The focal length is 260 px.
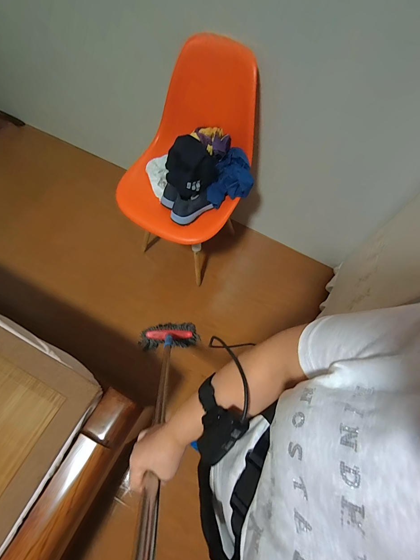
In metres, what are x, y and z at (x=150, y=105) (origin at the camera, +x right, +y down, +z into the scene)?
(-0.304, -0.890, 1.342)

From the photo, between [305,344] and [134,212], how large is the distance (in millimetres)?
900

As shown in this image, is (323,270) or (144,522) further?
(323,270)

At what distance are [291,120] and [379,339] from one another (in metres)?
1.07

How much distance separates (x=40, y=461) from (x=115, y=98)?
157.9cm

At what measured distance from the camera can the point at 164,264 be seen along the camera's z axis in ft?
4.51

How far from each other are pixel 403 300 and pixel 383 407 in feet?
2.18

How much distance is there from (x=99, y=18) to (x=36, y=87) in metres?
0.64

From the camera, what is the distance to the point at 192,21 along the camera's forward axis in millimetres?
909

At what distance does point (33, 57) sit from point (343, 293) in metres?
1.82

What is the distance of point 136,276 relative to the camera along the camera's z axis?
1.31 meters

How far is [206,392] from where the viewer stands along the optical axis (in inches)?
14.39

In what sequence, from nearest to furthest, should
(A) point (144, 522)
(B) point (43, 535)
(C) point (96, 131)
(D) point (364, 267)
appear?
(A) point (144, 522) → (B) point (43, 535) → (D) point (364, 267) → (C) point (96, 131)

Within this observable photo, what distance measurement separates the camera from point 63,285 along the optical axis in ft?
4.28

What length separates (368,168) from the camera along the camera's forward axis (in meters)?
1.07

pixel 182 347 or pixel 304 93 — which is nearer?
pixel 304 93

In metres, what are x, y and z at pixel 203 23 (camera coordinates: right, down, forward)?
(-0.022, -0.873, 0.899)

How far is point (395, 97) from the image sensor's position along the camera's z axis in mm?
759

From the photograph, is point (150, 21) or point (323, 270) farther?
point (323, 270)

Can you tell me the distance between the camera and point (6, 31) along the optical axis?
3.899ft

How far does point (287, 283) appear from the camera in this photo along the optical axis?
1415mm

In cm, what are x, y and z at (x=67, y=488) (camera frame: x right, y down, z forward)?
(-35.3, 51.7, 63.6)

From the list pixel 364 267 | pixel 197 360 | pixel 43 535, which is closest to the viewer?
pixel 43 535
